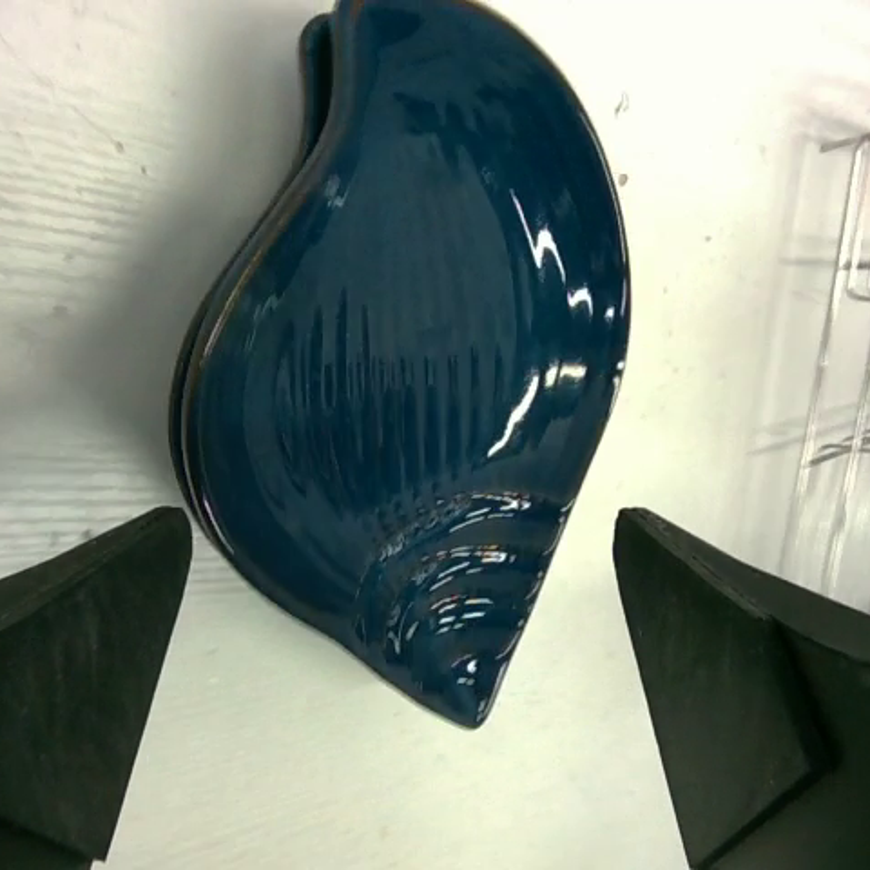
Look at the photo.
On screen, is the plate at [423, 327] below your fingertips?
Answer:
no
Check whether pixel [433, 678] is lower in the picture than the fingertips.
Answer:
yes
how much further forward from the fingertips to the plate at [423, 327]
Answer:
0.063 meters
